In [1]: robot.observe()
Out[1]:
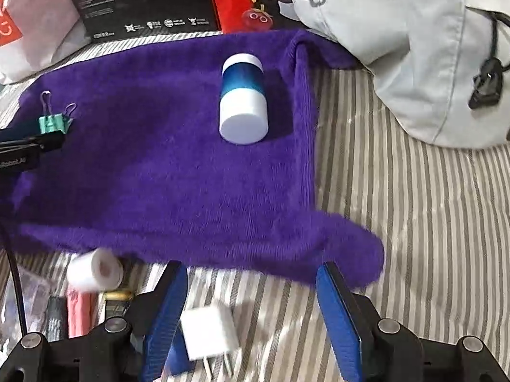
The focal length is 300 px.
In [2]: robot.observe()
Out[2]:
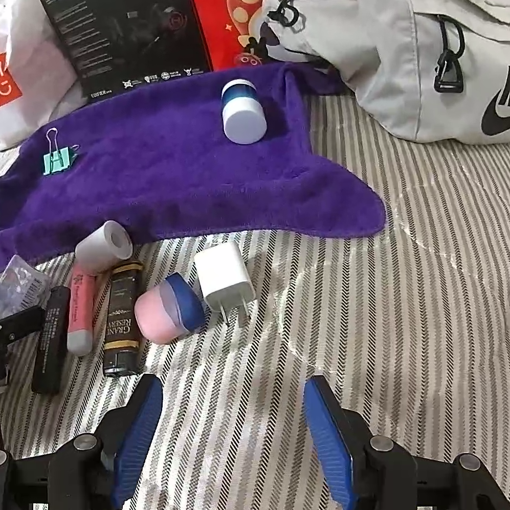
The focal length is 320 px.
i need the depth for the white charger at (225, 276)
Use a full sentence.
The camera is separated from the white charger at (225, 276) by 0.166m.

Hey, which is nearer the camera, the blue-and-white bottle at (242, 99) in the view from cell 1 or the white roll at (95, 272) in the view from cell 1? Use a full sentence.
Between the blue-and-white bottle at (242, 99) in the view from cell 1 and the white roll at (95, 272) in the view from cell 1, the one closer to the camera is the white roll.

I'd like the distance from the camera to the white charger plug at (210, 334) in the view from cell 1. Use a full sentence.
The white charger plug at (210, 334) in the view from cell 1 is at a depth of 0.148m.

